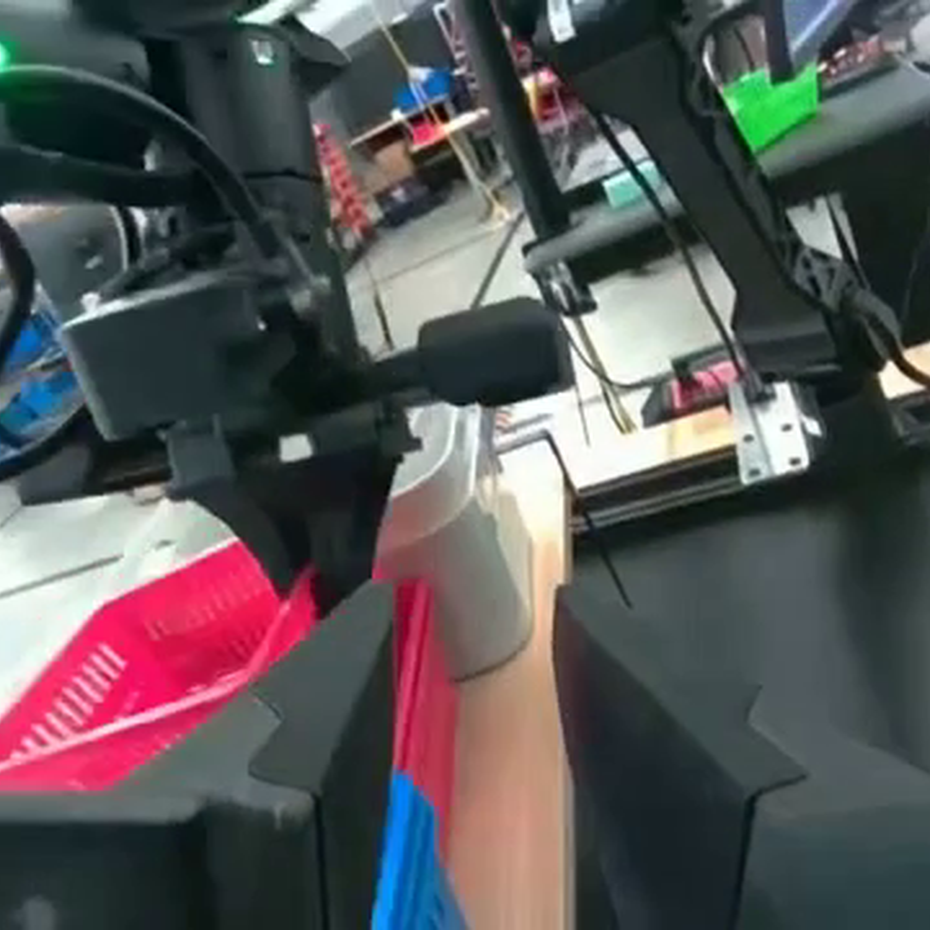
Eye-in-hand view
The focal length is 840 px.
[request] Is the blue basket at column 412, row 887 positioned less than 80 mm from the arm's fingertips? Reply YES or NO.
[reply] NO
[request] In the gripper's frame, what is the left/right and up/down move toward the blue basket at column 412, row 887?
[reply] left: 7 mm / down: 132 mm
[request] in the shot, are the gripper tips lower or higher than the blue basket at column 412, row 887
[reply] higher
